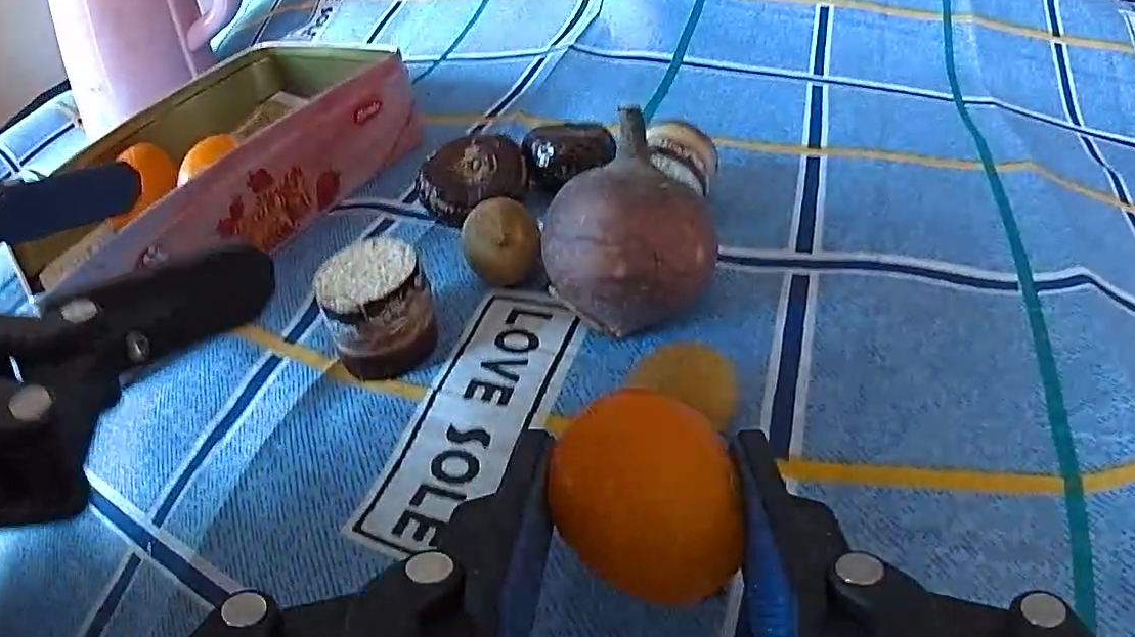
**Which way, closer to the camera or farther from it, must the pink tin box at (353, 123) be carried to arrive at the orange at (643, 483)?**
closer

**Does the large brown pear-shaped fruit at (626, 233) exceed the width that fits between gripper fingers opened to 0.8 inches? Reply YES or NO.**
YES

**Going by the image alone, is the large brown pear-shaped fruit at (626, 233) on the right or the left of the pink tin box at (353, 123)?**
right

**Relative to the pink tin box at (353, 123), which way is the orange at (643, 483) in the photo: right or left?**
right

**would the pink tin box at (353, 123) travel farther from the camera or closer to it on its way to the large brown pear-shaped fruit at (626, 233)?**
closer

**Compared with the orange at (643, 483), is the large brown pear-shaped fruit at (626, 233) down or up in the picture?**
up

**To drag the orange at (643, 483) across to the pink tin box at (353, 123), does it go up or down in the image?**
up

